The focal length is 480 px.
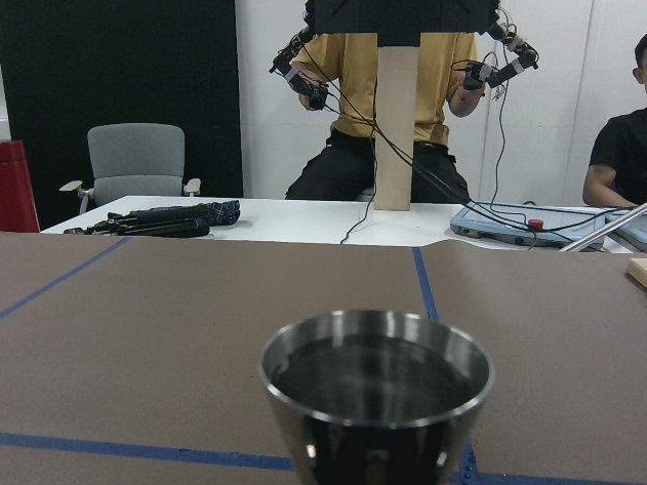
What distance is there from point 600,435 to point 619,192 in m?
1.699

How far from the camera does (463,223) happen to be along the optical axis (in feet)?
3.368

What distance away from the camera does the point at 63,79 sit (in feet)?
7.416

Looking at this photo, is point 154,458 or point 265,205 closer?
point 154,458

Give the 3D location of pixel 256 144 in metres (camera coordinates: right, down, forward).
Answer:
(-0.345, -0.510, 2.472)

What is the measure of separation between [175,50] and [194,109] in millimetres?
270

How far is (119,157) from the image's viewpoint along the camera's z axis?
2264 mm

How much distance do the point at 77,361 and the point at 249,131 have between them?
2.192 meters

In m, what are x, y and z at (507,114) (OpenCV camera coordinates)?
(0.907, -0.634, 2.361)

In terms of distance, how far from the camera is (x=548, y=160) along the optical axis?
241.7 centimetres

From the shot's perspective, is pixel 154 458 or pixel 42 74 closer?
pixel 154 458

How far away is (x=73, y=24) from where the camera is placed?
7.170 ft

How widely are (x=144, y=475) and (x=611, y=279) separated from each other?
0.508m

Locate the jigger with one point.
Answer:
[376, 393]

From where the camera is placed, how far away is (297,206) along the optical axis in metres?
1.278

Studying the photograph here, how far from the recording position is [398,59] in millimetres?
1129

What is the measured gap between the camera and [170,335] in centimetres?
41.2

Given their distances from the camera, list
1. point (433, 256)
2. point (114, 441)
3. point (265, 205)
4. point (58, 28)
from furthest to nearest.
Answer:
1. point (58, 28)
2. point (265, 205)
3. point (433, 256)
4. point (114, 441)
